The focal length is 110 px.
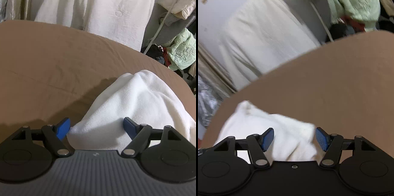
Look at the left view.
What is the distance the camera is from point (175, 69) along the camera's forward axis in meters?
1.12

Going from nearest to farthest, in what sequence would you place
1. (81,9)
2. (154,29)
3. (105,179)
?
(105,179) → (81,9) → (154,29)

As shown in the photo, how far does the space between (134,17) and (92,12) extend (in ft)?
1.07

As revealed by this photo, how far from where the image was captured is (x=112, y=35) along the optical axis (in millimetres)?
751

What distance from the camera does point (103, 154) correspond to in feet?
0.21

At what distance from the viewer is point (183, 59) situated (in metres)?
0.99

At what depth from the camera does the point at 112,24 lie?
687 mm

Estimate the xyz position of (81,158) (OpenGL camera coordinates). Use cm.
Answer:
(-1.0, -3.8, -6.2)

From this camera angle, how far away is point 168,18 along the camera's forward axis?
672 millimetres

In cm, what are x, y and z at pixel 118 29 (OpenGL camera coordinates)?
(15.4, 51.5, -71.7)

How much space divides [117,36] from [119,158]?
2.872ft

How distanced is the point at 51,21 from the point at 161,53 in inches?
44.26

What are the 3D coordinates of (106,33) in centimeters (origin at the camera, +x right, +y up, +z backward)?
(6.3, 47.4, -72.6)

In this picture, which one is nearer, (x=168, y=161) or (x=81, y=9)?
(x=168, y=161)

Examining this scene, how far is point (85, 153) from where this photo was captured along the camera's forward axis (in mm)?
67

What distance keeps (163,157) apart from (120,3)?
0.89 metres

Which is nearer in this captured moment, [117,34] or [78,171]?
[78,171]

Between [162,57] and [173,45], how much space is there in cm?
22.1

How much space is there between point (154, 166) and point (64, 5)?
3.074 ft

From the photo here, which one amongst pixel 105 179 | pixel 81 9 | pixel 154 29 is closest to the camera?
pixel 105 179

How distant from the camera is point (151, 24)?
0.88 metres

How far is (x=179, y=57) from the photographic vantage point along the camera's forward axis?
1001mm

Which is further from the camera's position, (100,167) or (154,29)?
(154,29)
